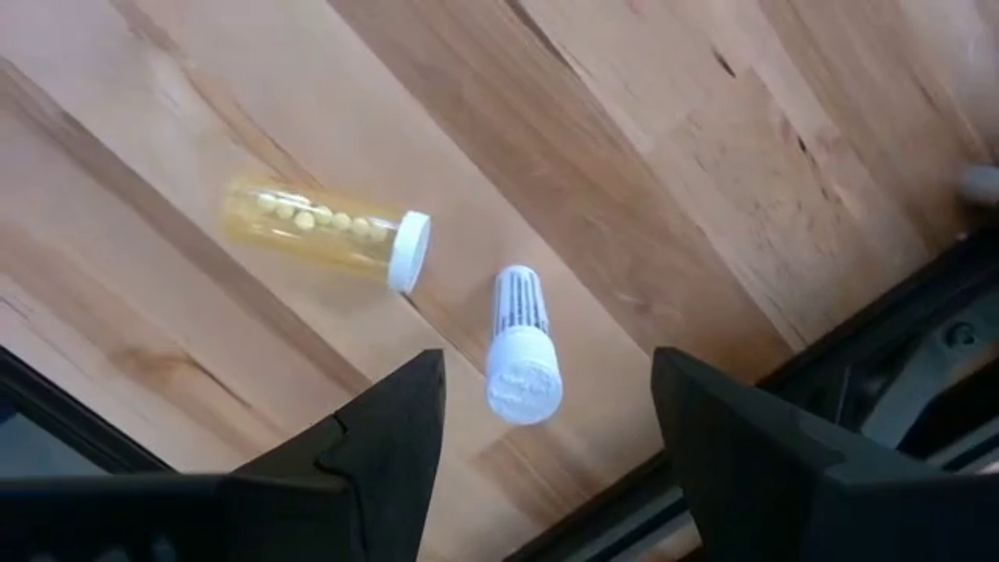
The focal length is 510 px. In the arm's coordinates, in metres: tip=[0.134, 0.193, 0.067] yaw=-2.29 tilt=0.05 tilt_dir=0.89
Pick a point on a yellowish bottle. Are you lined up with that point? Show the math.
Yellowish bottle: at (366, 239)
Where the gripper would land: (557, 350)
Gap right in the image: about -0.065 m
Gap up in the image: about 0.006 m
Image right, in the arm's axes = (cos(yaw), sin(yaw)) = (cos(-2.29), sin(-2.29)) = (-0.659, -0.752)
Image up, in the arm's axes = (-sin(yaw), cos(yaw)) = (0.752, -0.659)
Move = gap right * image right + gap up * image up = -0.065 * (-0.659, -0.752) + 0.006 * (0.752, -0.659) = (0.047, 0.045) m
Goal = tip + move = (0.134, 0.193) + (0.047, 0.045) = (0.181, 0.238) m
Length of the move = sqrt(0.047^2 + 0.045^2) = 0.065 m
Lined up (within 0.02 m)? 0.065 >= 0.02, so no
